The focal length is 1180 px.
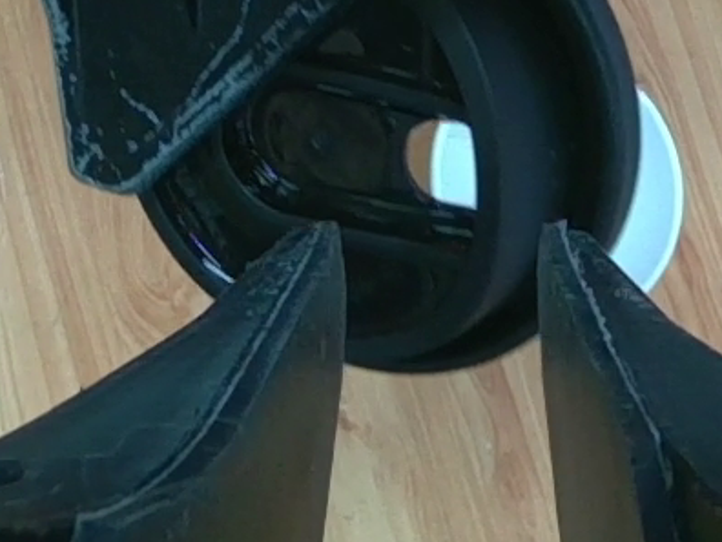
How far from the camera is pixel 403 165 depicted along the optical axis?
0.559ft

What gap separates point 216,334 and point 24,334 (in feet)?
1.012

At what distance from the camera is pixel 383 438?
0.437m

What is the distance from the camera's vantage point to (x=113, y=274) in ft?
1.350

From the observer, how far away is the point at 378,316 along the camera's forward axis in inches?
6.99

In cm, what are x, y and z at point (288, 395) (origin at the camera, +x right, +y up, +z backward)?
(-0.5, -0.9, -9.5)

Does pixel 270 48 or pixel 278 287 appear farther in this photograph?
pixel 270 48

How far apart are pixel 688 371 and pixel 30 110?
0.348 metres

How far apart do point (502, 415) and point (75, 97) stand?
0.984ft

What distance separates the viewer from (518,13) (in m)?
0.162

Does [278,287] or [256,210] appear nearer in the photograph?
[278,287]

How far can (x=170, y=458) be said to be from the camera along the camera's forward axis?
0.081 m

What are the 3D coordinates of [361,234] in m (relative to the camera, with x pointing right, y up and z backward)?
(0.000, 0.006, -0.173)

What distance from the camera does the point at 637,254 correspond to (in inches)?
14.74

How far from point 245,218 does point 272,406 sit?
0.094 meters

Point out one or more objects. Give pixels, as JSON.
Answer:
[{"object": "paper cup", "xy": [644, 199]}]

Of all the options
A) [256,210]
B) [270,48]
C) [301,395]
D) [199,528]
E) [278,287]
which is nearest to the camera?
[199,528]

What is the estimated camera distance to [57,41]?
174mm
